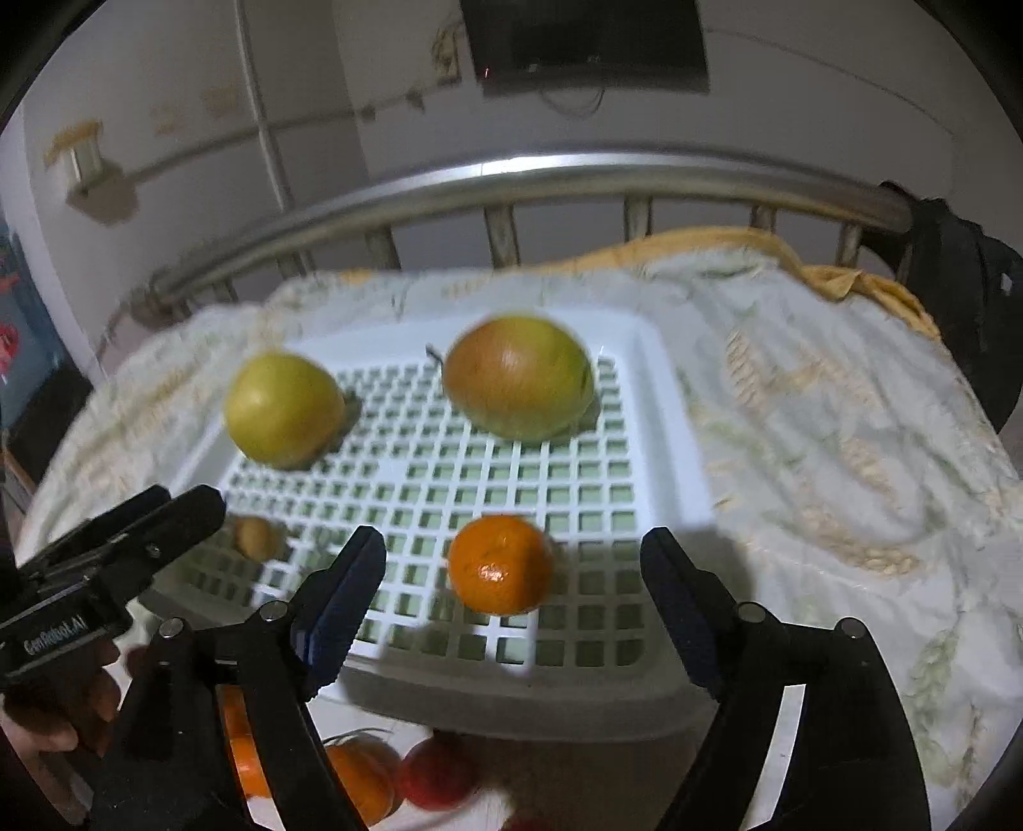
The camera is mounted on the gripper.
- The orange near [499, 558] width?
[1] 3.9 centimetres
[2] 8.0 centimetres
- 1
